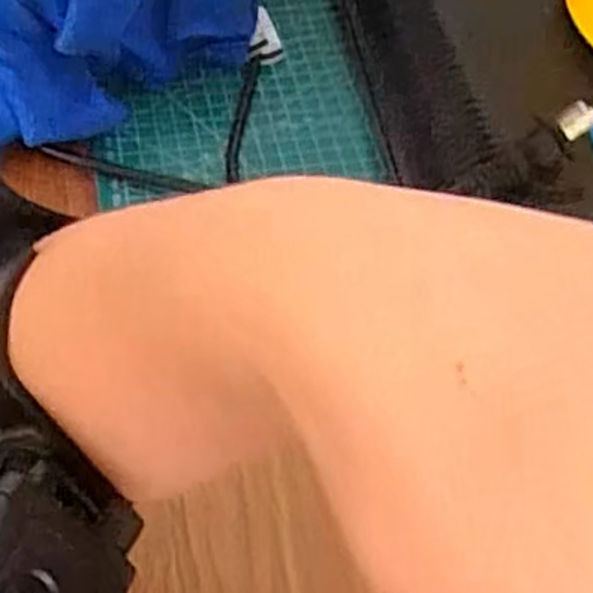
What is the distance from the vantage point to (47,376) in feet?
0.622

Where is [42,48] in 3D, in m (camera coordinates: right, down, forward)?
(-0.122, -0.119, 0.438)

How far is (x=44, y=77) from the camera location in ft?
1.460

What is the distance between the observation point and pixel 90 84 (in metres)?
0.449

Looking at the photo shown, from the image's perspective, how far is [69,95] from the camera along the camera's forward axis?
0.450m

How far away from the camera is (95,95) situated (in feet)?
1.484

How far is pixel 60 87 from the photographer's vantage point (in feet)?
1.469

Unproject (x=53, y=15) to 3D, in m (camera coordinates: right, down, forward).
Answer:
(-0.114, -0.132, 0.426)

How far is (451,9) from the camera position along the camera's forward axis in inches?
22.35

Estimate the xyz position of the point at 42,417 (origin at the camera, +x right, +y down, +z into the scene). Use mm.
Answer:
(-54, 25, 196)

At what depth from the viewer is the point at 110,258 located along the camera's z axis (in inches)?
7.00

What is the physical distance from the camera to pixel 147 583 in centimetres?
34.2
